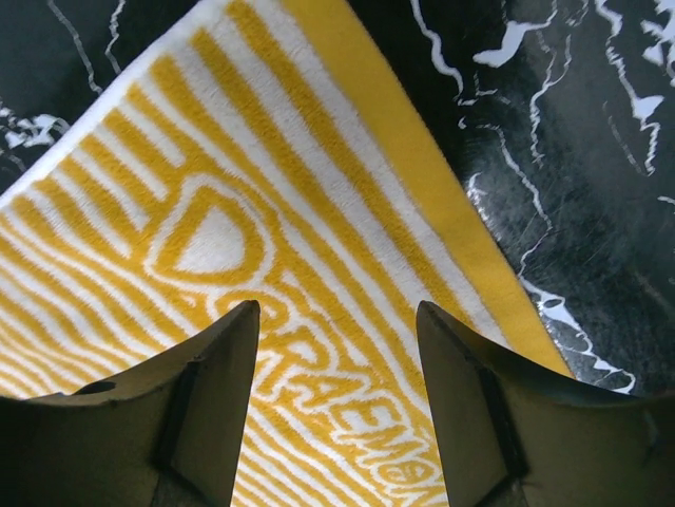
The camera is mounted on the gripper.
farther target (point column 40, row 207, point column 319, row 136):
point column 40, row 207
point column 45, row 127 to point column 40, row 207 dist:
3.6 cm
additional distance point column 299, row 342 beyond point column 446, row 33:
7.5 cm
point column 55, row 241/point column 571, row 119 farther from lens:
point column 55, row 241
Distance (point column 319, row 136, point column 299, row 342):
10.1 cm
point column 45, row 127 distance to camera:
15.9 cm
